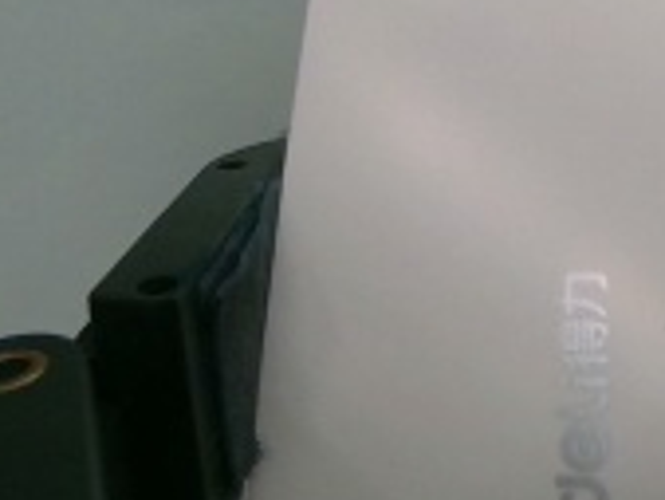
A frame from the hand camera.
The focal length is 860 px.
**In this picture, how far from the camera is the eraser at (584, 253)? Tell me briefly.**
Roughly 3.3in.

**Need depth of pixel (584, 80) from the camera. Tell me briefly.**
Estimated at 3.4in.

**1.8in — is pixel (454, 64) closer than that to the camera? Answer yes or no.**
no

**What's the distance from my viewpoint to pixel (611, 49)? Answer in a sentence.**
The camera is 3.4in from pixel (611, 49).

